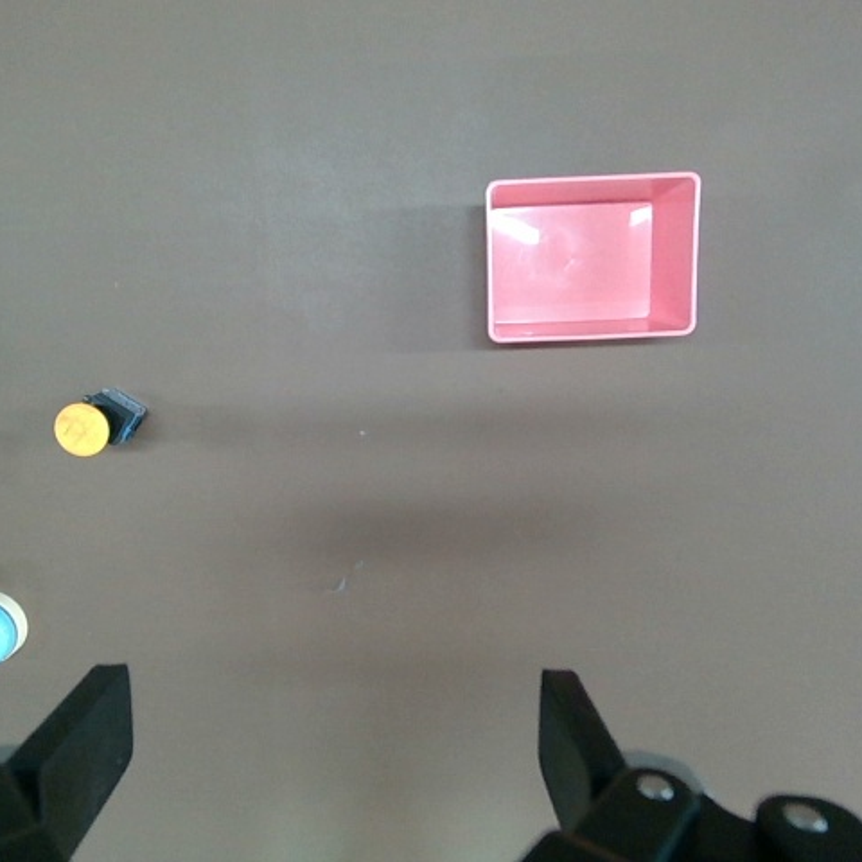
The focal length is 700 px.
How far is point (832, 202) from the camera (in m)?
0.53
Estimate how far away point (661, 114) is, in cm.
51.9
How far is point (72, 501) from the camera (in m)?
0.59
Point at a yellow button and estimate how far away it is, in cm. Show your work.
Pixel: (83, 426)
Edges: (54, 430), (108, 430)
Size in the image = 108 - 54 = 54 px
Physical size ~ 3.8 cm
Distance = focal length * physical size / size in the image = 700 * 3.8 / 54 = 49.3 cm
